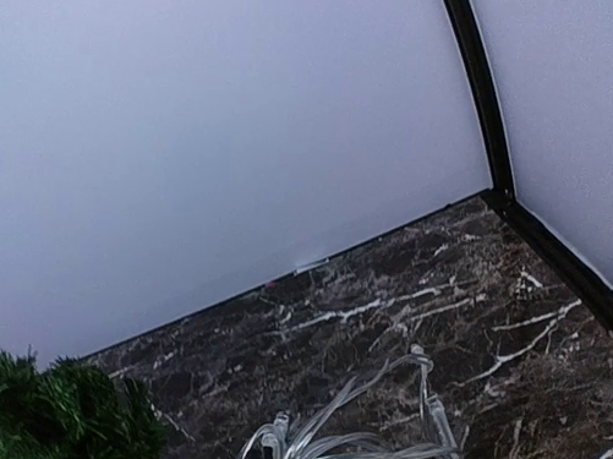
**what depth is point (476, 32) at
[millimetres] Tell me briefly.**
From the viewpoint of this photo, point (476, 32) is 561 millimetres away.

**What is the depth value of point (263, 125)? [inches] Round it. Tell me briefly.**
The estimated depth of point (263, 125) from the camera is 25 inches.

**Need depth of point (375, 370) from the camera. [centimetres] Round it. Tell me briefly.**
Looking through the camera, point (375, 370) is about 48 centimetres away.

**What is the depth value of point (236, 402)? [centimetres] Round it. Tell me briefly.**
Along the camera's viewing axis, point (236, 402) is 52 centimetres out.

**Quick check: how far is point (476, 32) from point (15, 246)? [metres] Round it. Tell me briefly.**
From point (476, 32) to point (15, 246) it is 0.88 metres.

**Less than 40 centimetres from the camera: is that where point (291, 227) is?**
no

